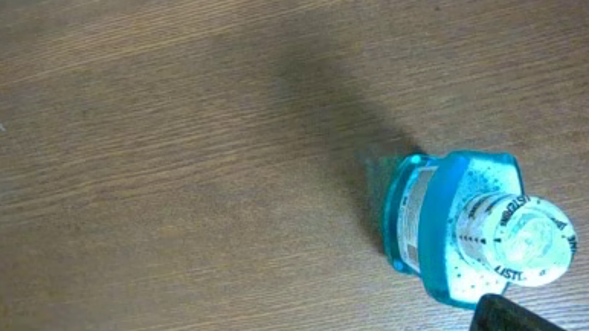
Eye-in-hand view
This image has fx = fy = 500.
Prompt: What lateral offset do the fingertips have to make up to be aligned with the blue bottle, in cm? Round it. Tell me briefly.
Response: Roughly 9 cm right.

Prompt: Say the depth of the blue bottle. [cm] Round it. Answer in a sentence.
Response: I'd estimate 18 cm.

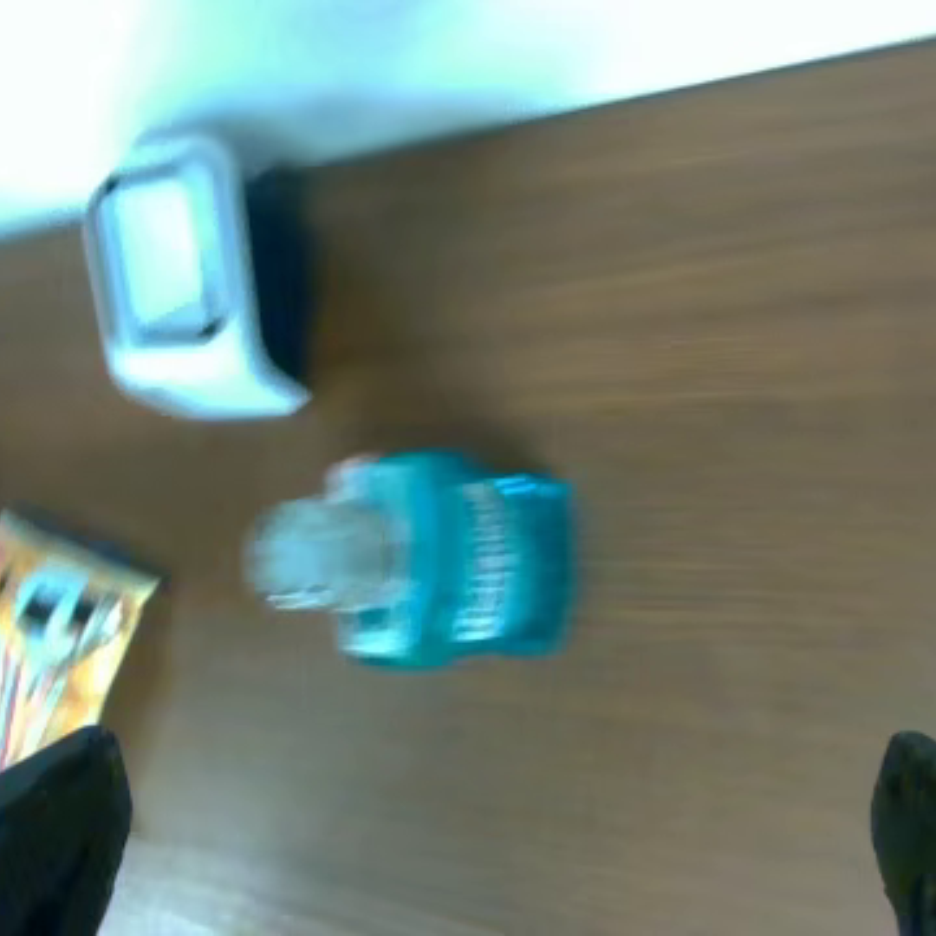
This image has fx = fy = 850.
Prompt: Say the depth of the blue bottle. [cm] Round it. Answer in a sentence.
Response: I'd estimate 28 cm.

